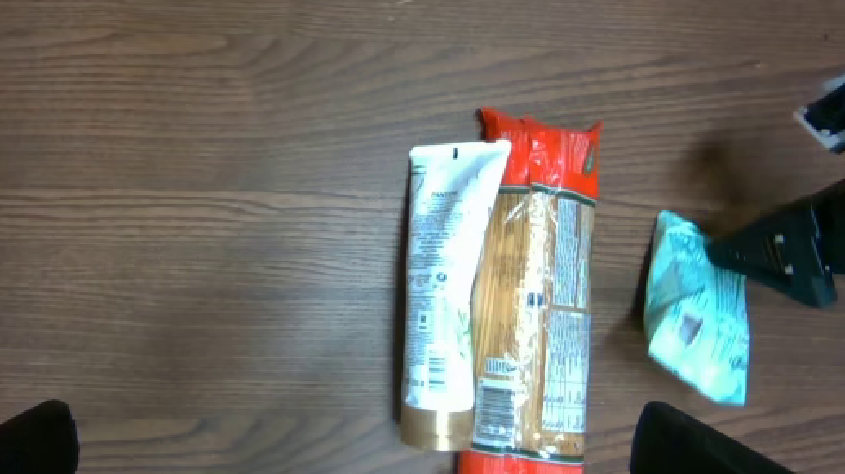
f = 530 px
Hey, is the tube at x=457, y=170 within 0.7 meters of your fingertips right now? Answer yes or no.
Yes.
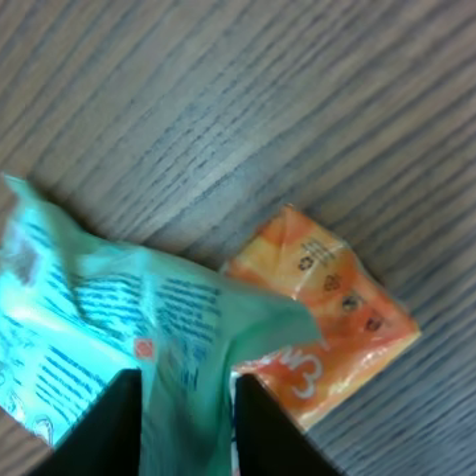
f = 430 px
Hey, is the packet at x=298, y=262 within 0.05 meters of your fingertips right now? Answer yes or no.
No.
